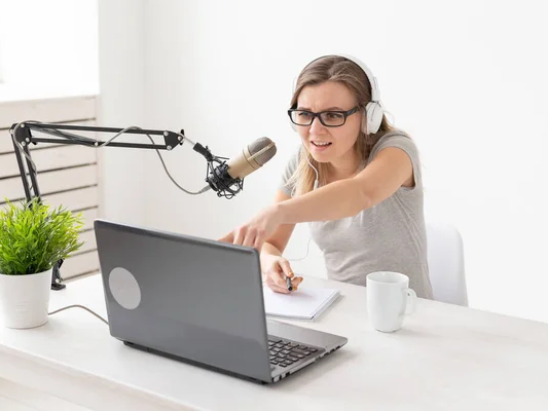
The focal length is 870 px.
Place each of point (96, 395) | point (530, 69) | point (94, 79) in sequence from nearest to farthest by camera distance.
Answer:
point (96, 395), point (530, 69), point (94, 79)

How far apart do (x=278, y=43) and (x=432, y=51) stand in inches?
26.7

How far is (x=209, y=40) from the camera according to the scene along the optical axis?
3726mm

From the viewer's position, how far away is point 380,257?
2231 millimetres

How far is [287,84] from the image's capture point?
3510 millimetres

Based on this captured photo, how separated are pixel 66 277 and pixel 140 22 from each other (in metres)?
1.19

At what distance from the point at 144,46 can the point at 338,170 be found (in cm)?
191

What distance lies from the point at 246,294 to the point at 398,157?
0.80 meters

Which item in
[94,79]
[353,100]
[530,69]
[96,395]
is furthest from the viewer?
[94,79]

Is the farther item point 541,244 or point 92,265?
point 92,265

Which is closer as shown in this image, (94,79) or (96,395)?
(96,395)

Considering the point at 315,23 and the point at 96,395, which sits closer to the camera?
the point at 96,395

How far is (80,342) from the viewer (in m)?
1.65

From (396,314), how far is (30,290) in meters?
0.72

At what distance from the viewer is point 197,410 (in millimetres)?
1367

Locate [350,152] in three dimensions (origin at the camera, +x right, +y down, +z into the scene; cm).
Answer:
(20, -14, 224)

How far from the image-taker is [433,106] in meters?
3.18

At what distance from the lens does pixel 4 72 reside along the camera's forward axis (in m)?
3.87

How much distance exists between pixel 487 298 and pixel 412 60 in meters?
0.92

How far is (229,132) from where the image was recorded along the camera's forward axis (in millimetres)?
3725

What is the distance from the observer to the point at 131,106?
12.7 ft

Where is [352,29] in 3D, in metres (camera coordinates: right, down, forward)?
(0.30, -0.67, 3.30)

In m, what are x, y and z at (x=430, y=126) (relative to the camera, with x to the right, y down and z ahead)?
(0.58, -0.29, 3.20)
